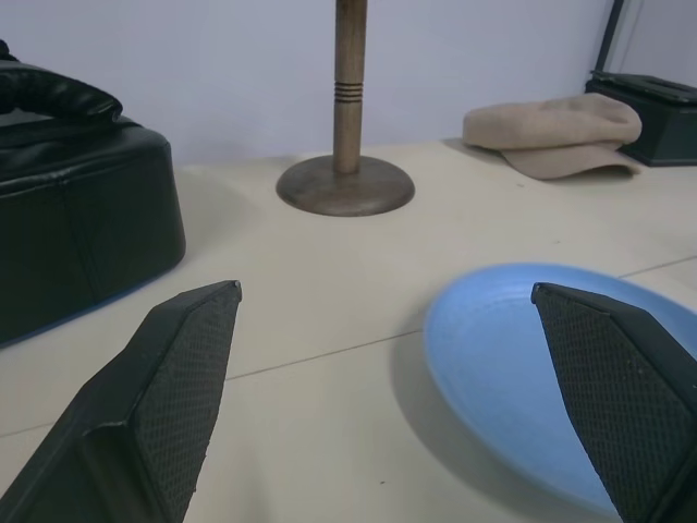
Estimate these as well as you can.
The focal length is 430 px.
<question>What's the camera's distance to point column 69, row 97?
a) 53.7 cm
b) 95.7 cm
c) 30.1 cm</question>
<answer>c</answer>
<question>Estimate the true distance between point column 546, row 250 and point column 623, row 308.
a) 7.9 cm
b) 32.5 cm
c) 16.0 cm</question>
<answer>b</answer>
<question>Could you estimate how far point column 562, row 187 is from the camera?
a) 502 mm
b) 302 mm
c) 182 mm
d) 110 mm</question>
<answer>a</answer>
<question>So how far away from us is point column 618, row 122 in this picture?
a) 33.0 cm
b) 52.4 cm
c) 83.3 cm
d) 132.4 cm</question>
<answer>b</answer>
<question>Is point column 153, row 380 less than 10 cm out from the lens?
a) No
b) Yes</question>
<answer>b</answer>
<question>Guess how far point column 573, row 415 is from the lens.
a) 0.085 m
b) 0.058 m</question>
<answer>a</answer>
